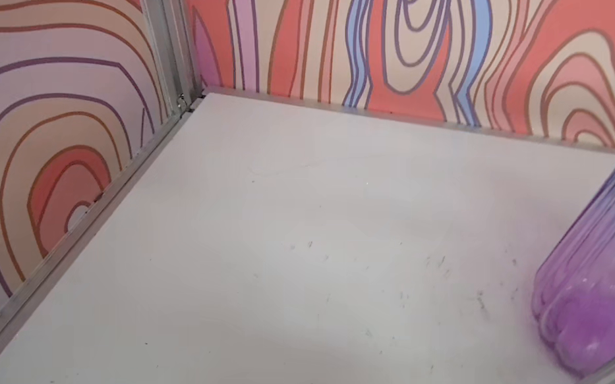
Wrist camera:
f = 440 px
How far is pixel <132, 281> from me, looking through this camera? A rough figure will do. Approximately 0.35 metres
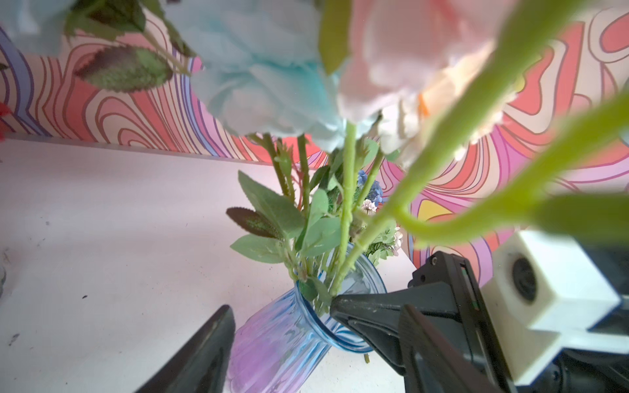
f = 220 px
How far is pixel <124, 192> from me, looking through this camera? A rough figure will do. Approximately 0.38 metres
